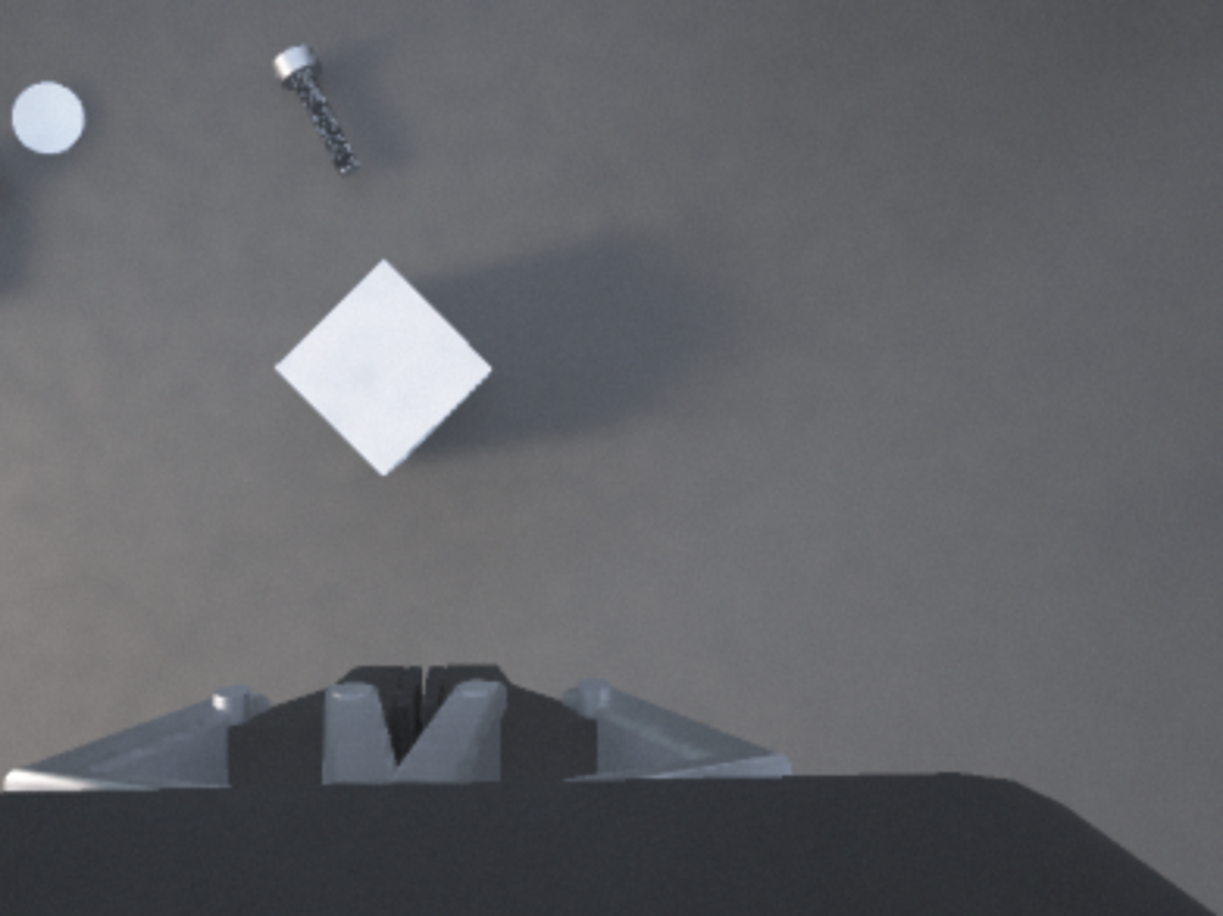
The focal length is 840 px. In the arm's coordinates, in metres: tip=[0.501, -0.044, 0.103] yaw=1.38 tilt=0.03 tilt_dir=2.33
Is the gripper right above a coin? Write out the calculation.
Coin: pixel (48, 120)
Where the gripper would land: (447, 595)
Offset right in the picture ≈ -0.101 m
Offset up in the picture ≈ 0.127 m
Picture right, in the arm's axes = (cos(yaw), sin(yaw)) = (cos(1.38), sin(1.38)) = (0.190, 0.982)
Picture up, in the arm's axes = (-sin(yaw), cos(yaw)) = (-0.982, 0.190)
Move = offset right · picture right + offset up · picture up = -0.101 · (0.190, 0.982) + 0.127 · (-0.982, 0.190) = (-0.144, -0.075) m
New position = tip + move = (0.501, -0.044) + (-0.144, -0.075) = (0.357, -0.119) m
Distance to move = √((-0.144)² + (-0.075)²) = 0.162 m
Lined up (within 0.02 m)? 0.162 ≥ 0.02, so no
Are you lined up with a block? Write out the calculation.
Block: pixel (383, 367)
Where the gripper would land: (447, 595)
Offset right in the picture ≈ -0.013 m
Offset up in the picture ≈ 0.060 m
Picture right, in the arm's axes = (cos(yaw), sin(yaw)) = (cos(1.38), sin(1.38)) = (0.190, 0.982)
Picture up, in the arm's axes = (-sin(yaw), cos(yaw)) = (-0.982, 0.190)
Move = offset right · picture right + offset up · picture up = -0.013 · (0.190, 0.982) + 0.060 · (-0.982, 0.190) = (-0.061, -0.001) m
New position = tip + move = (0.501, -0.044) + (-0.061, -0.001) = (0.440, -0.045) m
Distance to move = √((-0.061)² + (-0.001)²) = 0.061 m
Lined up (within 0.02 m)? 0.061 ≥ 0.02, so no
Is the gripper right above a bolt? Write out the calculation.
Bolt: pixel (301, 79)
Where the gripper would land: (447, 595)
Offset right in the picture ≈ -0.034 m
Offset up in the picture ≈ 0.135 m
Picture right, in the arm's axes = (cos(yaw), sin(yaw)) = (cos(1.38), sin(1.38)) = (0.190, 0.982)
Picture up, in the arm's axes = (-sin(yaw), cos(yaw)) = (-0.982, 0.190)
Move = offset right · picture right + offset up · picture up = -0.034 · (0.190, 0.982) + 0.135 · (-0.982, 0.190) = (-0.139, -0.008) m
New position = tip + move = (0.501, -0.044) + (-0.139, -0.008) = (0.362, -0.052) m
Distance to move = √((-0.139)² + (-0.008)²) = 0.139 m
Lined up (within 0.02 m)? 0.139 ≥ 0.02, so no
